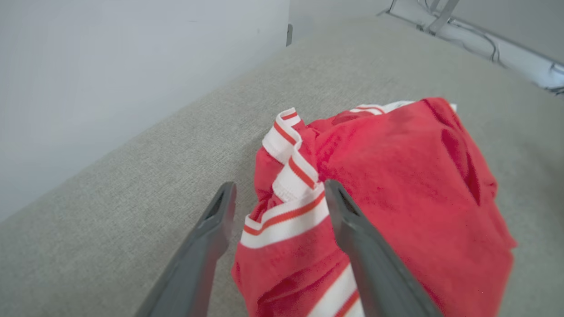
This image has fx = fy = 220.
[request] What's the camera's distance to the red cloth at <401, 178>?
Options: 111.4 cm | 55.6 cm | 27.7 cm | 13.8 cm
[reply] 13.8 cm
[request] What's the distance from my viewpoint to pixel <330, 95>?
Options: 5.2 cm | 9.4 cm | 30.3 cm | 16.9 cm
[reply] 30.3 cm
[request] Which one is deeper in the image, pixel <453, 223> or pixel <162, 149>?
Options: pixel <453, 223> | pixel <162, 149>
[reply] pixel <162, 149>
[request] Estimate the camera's range to pixel <171, 56>.
Options: 31.9 cm | 19.4 cm | 11.9 cm
[reply] 31.9 cm
[request] How far away from the viewer does pixel <205, 27> sit?
Options: 32.9 cm | 16.6 cm
[reply] 32.9 cm
[request] Work out how far pixel <453, 223> is from pixel <171, 56>.
Options: 19.7 cm | 37.4 cm
[reply] 37.4 cm
[request] Please report the distance between the lens and pixel <266, 124>.
Options: 15.2 cm | 83.9 cm | 47.5 cm | 26.9 cm
[reply] 26.9 cm
